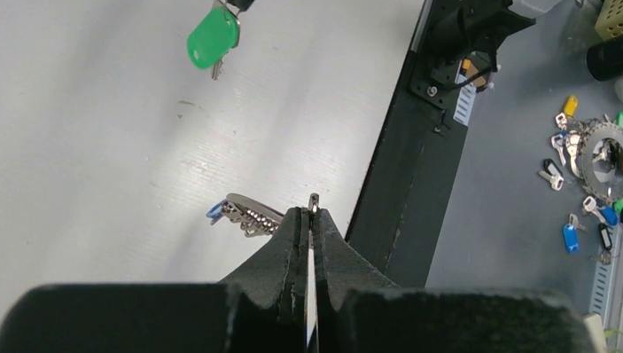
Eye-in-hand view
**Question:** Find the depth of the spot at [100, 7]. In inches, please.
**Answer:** 15.6 in

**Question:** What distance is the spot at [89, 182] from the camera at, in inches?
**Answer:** 15.0 in

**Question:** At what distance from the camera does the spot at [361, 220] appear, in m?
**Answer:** 0.483 m

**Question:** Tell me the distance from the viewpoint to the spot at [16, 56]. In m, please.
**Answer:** 0.366 m

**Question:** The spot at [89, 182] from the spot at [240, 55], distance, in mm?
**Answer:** 211 mm

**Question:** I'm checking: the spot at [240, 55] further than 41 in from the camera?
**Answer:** no

